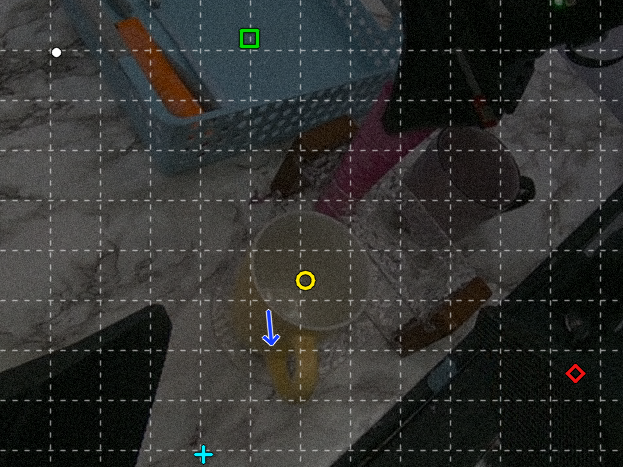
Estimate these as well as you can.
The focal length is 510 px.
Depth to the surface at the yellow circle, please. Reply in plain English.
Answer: Around 388 millimetres.
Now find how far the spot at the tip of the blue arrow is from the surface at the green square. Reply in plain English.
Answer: That's roughly 343 millimetres.
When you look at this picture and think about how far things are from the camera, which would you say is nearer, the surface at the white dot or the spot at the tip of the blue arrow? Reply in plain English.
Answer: The spot at the tip of the blue arrow, it seems.
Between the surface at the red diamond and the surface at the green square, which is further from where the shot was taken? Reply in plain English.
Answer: My answer is the surface at the green square.
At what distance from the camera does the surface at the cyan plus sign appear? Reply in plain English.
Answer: The depth is 344 millimetres.
